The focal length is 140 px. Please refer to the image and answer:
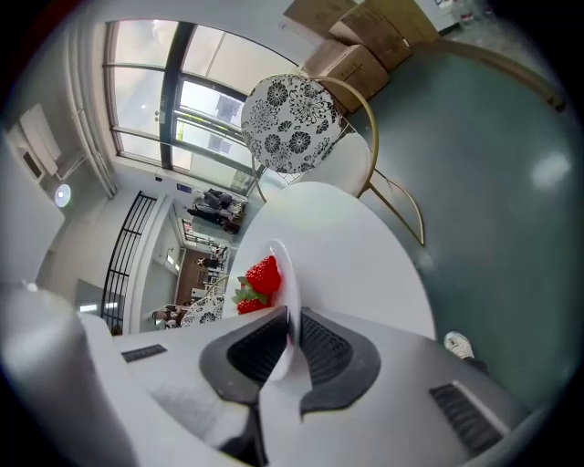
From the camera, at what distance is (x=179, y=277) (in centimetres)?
440.8

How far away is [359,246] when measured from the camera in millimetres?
87

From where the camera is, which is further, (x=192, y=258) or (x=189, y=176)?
(x=192, y=258)

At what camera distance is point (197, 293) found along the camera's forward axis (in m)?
4.53

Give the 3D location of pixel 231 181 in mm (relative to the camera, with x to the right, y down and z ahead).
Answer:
(-1667, -1567, 3433)

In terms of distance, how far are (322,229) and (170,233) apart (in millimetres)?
5621

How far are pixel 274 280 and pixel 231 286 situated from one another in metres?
0.29

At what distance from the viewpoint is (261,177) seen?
317.9 centimetres

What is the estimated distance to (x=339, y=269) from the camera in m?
0.10

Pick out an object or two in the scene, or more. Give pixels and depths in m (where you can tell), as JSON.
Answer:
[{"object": "strawberries", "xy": [259, 273], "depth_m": 0.140}, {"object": "plate", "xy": [290, 287]}]

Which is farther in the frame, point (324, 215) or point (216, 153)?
point (216, 153)

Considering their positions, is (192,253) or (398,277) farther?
(192,253)

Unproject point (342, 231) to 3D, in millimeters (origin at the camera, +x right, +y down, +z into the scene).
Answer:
(39, -6, 104)

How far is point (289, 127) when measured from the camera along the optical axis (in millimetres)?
456

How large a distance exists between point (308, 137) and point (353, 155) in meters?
0.21

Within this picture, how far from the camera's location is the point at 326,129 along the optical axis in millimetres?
413

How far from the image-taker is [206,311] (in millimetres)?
642

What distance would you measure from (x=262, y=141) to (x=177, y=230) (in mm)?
5631
